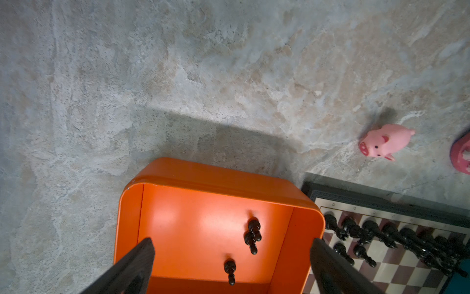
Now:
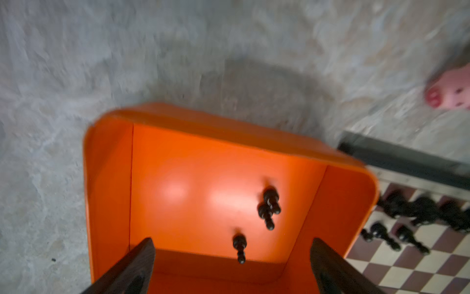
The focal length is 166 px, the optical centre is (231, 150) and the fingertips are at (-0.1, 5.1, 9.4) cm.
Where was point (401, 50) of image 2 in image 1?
[338, 118]
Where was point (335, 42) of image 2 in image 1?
[293, 114]
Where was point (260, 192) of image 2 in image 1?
[245, 223]
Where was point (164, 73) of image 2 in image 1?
[170, 137]
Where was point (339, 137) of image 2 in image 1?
[302, 177]
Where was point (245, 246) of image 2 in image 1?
[234, 269]
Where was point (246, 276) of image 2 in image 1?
out of view
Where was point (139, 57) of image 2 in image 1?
[152, 127]
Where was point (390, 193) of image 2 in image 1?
[344, 218]
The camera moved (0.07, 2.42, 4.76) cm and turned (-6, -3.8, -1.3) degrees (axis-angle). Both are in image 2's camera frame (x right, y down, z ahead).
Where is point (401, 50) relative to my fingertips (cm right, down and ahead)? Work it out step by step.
In image 1: (338, 118)
Lens distortion: small
Corrected for the turn = (338, 118) rotated by (6, 3.8, 1.3) degrees = (358, 100)
Shift in y = 100 - 50 = 50 px
Pixels from centre = 100 - 150 = -50 px
Depth = (focal length * move down - pixels from centre * move ahead) / shift = (166 * 2.42 - (-50) * 4.76) / 50 = (401.72 - (-238)) / 50 = 639.72 / 50 = 12.8 cm
Right of the camera: about 13.2 cm
Down from the camera: about -7.3 cm
From the fingertips = (right, down, depth) - fingertips = (13.2, -7.3, 12.8) - (-0.1, 5.1, 9.4) = (13.3, -12.4, 3.4) cm
Between the fingers? no
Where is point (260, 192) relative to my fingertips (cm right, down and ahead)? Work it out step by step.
In image 1: (245, 223)
Lens distortion: small, but non-square pixels can throw off triangulation
Depth: about 16.8 cm
Right of the camera: about 2.9 cm
Down from the camera: about 4.0 cm
From the fingertips = (right, down, depth) - fingertips = (2.9, 4.0, 16.8) - (-0.1, 5.1, 9.4) = (3.0, -1.1, 7.4) cm
Between the fingers? no
